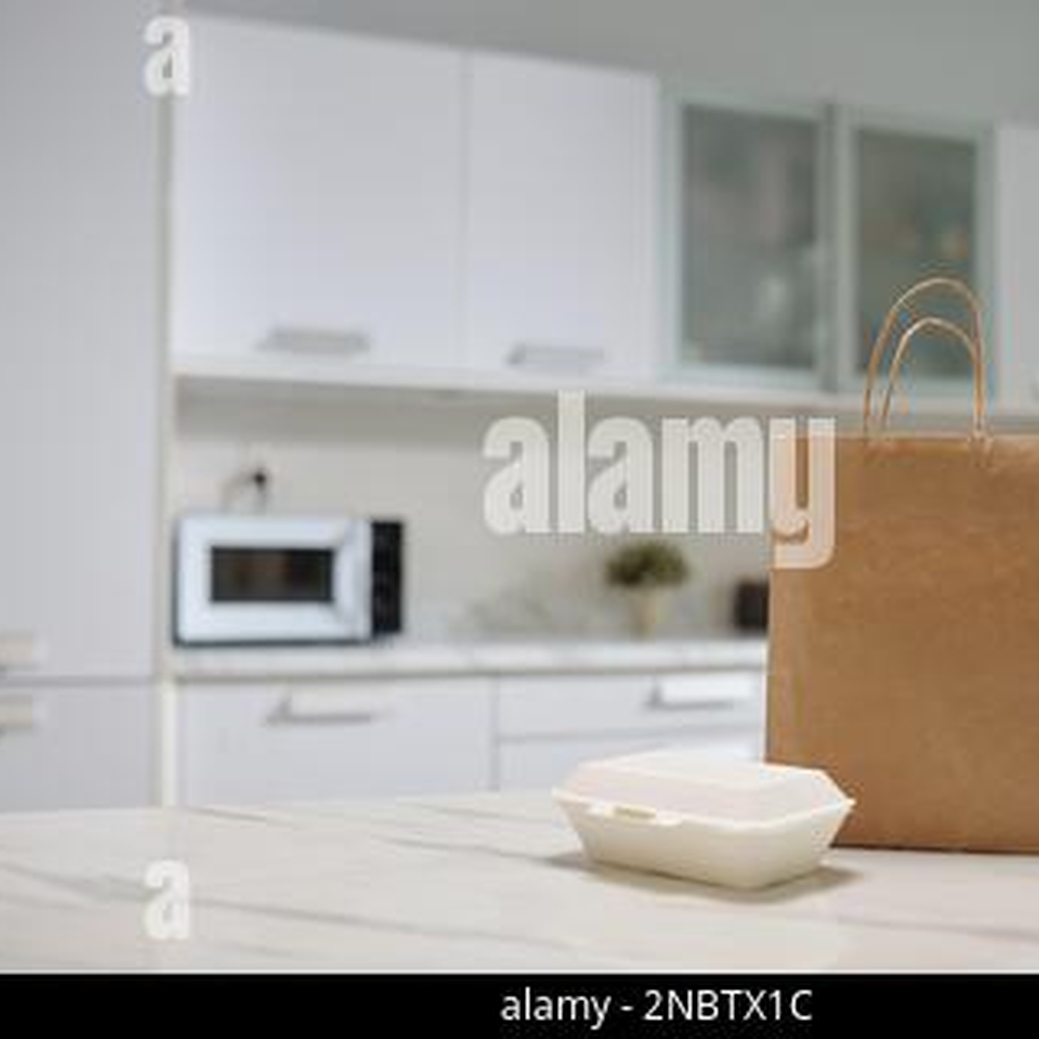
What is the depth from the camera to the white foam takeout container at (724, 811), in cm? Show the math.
Opposite edges: (557, 789), (834, 839)
True size across the line of sight ≈ 16.2 cm
Size in the image = √((834 − 557)² + (839 − 789)²) = 281 px
Focal length ≈ 1420 px
Distance = focal length × true size ÷ size in the image = 1420 × 16.2 ÷ 281 = 81.9 cm
